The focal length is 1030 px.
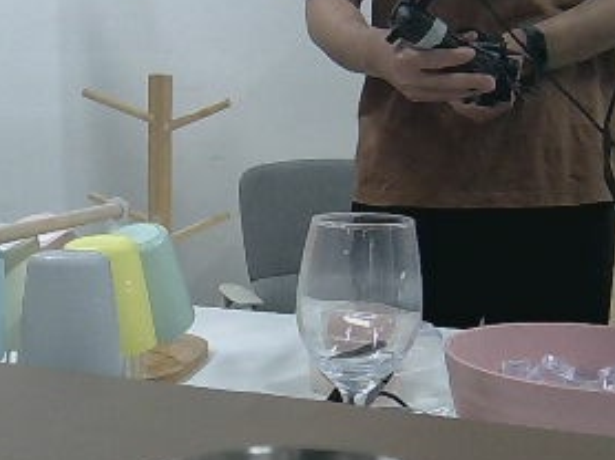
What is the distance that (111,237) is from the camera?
0.77m

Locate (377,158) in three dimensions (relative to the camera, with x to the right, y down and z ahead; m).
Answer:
(0.098, -0.102, 1.525)

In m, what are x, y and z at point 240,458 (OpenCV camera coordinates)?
(-0.009, 0.032, 0.141)

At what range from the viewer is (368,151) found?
1544 millimetres

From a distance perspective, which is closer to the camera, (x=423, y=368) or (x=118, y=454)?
(x=118, y=454)

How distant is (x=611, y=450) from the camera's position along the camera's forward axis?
1.634 feet

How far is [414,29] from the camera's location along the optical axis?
1.29 m

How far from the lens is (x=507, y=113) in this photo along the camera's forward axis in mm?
1438

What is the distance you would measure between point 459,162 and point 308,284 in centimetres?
87.4

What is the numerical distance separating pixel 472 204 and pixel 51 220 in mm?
804

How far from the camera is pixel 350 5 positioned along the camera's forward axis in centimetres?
149.2

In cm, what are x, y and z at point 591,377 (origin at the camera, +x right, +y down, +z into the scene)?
(20.8, 10.9, 77.7)

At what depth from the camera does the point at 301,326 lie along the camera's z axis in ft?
2.08

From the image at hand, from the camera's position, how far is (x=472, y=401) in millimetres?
682

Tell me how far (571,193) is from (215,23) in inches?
52.85

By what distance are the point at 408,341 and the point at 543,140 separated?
0.87 m

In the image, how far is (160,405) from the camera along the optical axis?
1.791 feet

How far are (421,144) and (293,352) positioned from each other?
485 mm
